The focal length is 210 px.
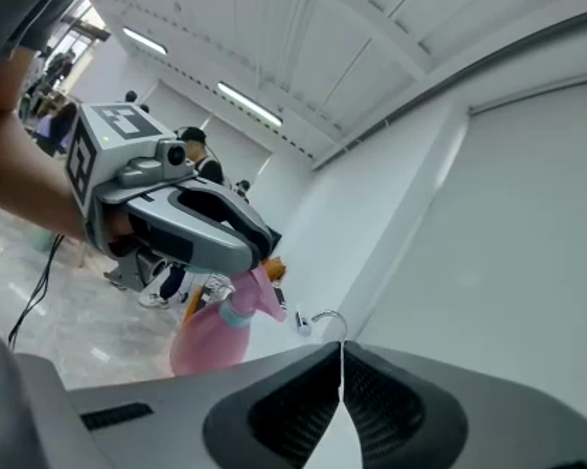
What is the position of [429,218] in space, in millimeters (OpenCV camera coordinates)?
(676, -85, 928)

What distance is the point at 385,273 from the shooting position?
3.284ft

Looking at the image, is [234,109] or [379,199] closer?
[379,199]

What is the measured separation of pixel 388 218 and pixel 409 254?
0.215 metres

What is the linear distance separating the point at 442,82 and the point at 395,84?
1.499 ft

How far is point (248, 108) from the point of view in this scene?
388.2cm

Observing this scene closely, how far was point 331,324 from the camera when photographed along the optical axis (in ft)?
3.187

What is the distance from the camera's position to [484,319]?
0.456 metres

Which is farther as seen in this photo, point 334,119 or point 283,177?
point 283,177

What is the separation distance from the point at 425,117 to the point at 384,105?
1.918 feet

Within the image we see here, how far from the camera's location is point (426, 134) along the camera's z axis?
3.383 feet

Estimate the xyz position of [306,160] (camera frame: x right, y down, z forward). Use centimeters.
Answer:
(23.5, -158.3, 444.8)

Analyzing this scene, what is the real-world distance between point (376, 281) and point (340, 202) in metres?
1.017

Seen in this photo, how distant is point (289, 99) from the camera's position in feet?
8.609

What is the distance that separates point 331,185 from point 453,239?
1.933 m

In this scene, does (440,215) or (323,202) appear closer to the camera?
(440,215)

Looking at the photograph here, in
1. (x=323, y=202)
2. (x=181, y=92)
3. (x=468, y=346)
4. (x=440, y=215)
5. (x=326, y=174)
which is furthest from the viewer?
(x=181, y=92)

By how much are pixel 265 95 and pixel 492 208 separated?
291.5 centimetres

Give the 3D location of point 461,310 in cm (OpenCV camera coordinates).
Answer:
(55.3, 26.3, 55.2)

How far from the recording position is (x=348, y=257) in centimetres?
113.9

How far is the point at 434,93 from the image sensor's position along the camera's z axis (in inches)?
47.65

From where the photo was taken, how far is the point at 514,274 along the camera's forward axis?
422 millimetres

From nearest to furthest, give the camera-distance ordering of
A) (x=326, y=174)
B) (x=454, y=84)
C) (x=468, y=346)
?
(x=468, y=346)
(x=454, y=84)
(x=326, y=174)
